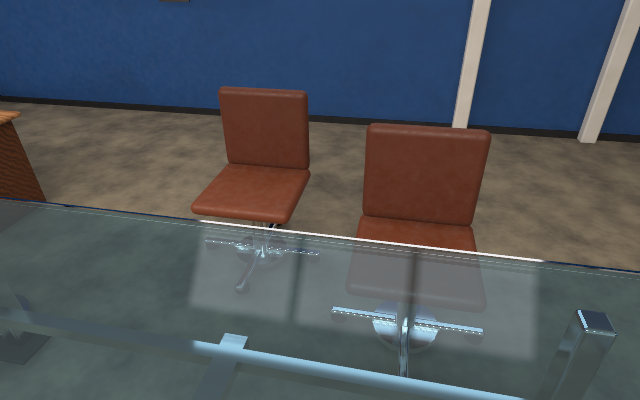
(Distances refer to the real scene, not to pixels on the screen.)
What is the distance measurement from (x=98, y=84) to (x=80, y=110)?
0.43 meters

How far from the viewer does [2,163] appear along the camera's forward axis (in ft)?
9.41

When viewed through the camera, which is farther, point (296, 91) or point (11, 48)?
point (11, 48)

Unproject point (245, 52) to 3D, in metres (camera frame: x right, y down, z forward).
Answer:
(-0.847, -1.676, 4.533)

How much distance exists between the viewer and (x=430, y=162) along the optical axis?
1857 millimetres

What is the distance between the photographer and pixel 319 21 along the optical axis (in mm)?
4199

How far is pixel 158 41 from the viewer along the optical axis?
467.9cm

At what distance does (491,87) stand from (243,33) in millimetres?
2742

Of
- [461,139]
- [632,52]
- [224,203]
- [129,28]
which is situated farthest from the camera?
[129,28]

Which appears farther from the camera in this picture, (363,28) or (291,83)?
(291,83)

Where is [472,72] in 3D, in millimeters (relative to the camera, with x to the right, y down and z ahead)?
(1536, -1284, 4018)

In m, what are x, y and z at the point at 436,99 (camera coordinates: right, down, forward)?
(1.275, -1.100, 4.366)

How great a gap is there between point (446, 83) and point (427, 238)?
2862mm

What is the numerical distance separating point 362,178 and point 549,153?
1.96 metres

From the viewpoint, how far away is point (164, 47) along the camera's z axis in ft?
15.43

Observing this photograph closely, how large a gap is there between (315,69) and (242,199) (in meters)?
2.69

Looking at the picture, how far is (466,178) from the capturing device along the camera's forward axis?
186.1cm

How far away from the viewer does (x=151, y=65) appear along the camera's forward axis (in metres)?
4.86

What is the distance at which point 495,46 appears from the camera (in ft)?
13.06

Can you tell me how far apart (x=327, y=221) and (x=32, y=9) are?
464.9 cm

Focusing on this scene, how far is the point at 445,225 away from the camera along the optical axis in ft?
6.60

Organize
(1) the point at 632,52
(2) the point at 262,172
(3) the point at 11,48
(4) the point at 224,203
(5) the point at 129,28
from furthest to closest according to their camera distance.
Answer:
1. (3) the point at 11,48
2. (5) the point at 129,28
3. (1) the point at 632,52
4. (2) the point at 262,172
5. (4) the point at 224,203

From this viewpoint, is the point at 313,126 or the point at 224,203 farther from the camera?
the point at 313,126
